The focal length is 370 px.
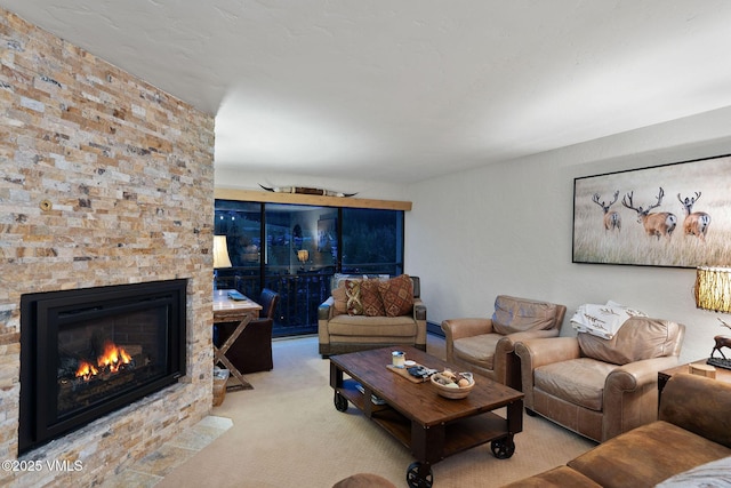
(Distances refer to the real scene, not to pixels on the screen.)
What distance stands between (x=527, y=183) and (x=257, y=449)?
12.0 ft

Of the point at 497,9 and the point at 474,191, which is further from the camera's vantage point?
the point at 474,191

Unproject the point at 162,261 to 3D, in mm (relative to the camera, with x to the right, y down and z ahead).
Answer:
(-1359, 115, 2463)

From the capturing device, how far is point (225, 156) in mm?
4234

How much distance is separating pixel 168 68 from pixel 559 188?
356cm

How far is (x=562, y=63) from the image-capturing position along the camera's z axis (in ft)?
6.66

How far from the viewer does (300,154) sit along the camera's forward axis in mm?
4156

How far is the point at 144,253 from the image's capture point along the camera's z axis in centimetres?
233

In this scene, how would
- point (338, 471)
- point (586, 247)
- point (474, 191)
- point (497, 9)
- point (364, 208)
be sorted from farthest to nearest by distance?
point (364, 208), point (474, 191), point (586, 247), point (338, 471), point (497, 9)

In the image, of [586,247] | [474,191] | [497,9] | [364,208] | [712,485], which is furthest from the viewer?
[364,208]

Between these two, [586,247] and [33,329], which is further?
[586,247]

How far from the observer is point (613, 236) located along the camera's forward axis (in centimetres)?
327

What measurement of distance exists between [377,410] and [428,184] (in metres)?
3.82

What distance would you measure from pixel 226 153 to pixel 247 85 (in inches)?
77.1

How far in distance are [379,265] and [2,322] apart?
5032 millimetres

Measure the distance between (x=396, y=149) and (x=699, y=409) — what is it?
121 inches

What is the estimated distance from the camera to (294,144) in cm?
372

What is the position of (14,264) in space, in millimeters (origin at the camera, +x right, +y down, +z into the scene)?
(-1610, 94, 1685)

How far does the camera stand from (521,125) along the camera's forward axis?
305 cm

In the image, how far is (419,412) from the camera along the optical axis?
213 centimetres

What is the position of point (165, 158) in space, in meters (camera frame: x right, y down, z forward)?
(-1.34, -0.57, 2.46)

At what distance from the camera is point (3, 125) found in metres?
1.64

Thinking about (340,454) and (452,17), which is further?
(340,454)
